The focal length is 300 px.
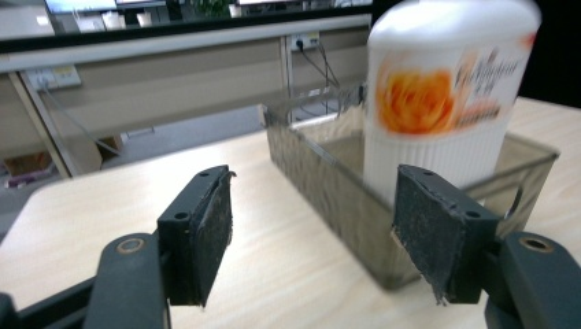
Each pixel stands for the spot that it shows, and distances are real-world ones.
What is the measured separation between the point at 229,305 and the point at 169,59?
1457 mm

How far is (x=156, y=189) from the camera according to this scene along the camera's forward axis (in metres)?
0.39

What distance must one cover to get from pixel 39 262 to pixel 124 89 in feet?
4.36

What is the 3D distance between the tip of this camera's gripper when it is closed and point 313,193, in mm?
204

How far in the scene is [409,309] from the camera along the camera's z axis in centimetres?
21.6

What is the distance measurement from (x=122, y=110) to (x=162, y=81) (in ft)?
0.78

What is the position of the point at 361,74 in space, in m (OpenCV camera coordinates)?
(0.433, -0.554, 1.824)

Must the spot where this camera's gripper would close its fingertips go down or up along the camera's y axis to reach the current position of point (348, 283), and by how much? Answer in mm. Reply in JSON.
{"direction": "down", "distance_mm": 88}

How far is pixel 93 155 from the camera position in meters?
1.83

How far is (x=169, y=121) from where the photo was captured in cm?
155.8

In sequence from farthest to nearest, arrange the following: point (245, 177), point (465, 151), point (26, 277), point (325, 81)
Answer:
1. point (325, 81)
2. point (245, 177)
3. point (26, 277)
4. point (465, 151)

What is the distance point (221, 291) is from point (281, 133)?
0.610 feet

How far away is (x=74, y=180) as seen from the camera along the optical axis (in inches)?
16.69

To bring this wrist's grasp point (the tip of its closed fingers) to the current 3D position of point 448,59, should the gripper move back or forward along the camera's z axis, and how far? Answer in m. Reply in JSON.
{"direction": "forward", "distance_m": 0.043}

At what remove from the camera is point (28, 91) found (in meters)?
1.25

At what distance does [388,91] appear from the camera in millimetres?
176

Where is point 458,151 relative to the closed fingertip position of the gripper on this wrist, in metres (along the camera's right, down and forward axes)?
(0.099, -0.016, 0.078)

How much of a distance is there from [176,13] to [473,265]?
2.07 metres

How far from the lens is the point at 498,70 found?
17.0 cm

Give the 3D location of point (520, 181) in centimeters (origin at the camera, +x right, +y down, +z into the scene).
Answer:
(17.5, 1.3, 22.5)

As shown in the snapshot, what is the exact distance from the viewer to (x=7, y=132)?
4.291 ft

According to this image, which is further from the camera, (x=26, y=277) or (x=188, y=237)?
(x=26, y=277)

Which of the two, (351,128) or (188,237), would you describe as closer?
(188,237)

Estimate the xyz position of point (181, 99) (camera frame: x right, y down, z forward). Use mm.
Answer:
(-562, -338, 1533)

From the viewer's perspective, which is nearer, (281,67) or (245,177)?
(245,177)

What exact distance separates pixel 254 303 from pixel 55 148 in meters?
1.59

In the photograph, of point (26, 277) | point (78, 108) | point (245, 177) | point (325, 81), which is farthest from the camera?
point (325, 81)
